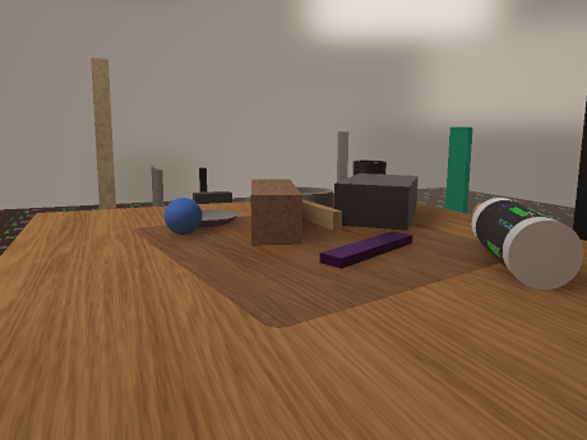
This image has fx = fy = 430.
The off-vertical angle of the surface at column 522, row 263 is 0°.
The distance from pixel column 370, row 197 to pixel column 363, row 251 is 15.7 cm.
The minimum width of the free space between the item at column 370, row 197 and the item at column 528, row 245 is 7.6 cm.
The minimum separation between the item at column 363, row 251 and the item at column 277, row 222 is 5.8 cm.
